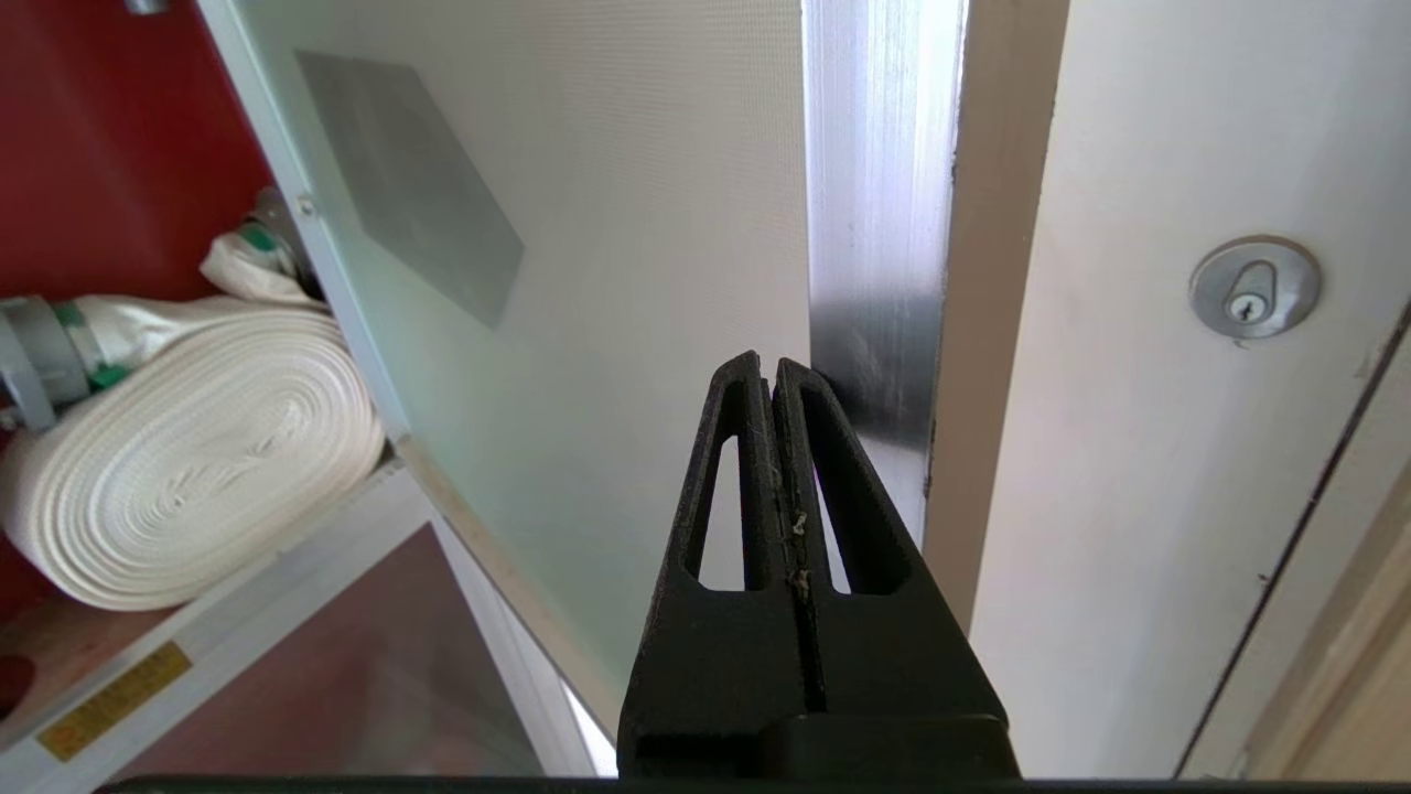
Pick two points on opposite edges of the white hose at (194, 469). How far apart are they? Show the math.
Physical size ≈ 18.2 cm
Endpoints: (136, 370), (248, 560)
Apparent size = √((248 - 136)² + (560 - 370)²) = 221 px
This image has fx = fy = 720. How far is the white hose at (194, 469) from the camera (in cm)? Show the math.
Depth = focal length · physical size / apparent size = 720 · 18.2 / 221 = 59.3 cm
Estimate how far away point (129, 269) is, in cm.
60.2
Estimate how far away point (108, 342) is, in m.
0.53
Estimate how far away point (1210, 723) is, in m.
0.42
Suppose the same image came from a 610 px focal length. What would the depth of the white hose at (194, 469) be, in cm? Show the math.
Depth = focal length · physical size / apparent size = 610 · 18.2 / 221 = 50.2 cm
